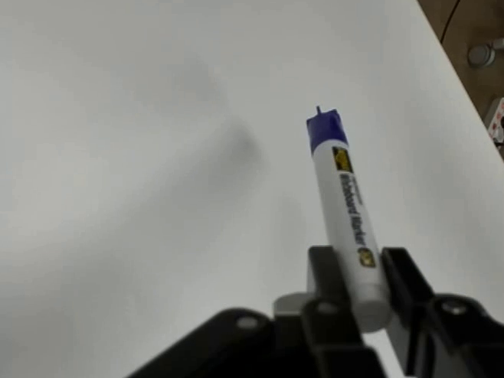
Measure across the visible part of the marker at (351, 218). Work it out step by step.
Actual size ≈ 1.4 cm
Opposite edges: (325, 226), (367, 214)
Size in the image = sqrt((367 - 325)^2 + (226 - 214)^2) = 44 px
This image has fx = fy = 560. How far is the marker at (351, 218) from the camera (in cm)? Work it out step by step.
Distance from the camera = focal length * actual size / size in the image = 560 * 1.4 / 44 = 17.8 cm
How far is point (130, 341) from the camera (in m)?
0.252
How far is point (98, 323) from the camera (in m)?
0.243
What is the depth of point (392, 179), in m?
0.360
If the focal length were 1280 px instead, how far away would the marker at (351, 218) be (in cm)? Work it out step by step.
Distance from the camera = focal length * actual size / size in the image = 1280 * 1.4 / 44 = 40.7 cm
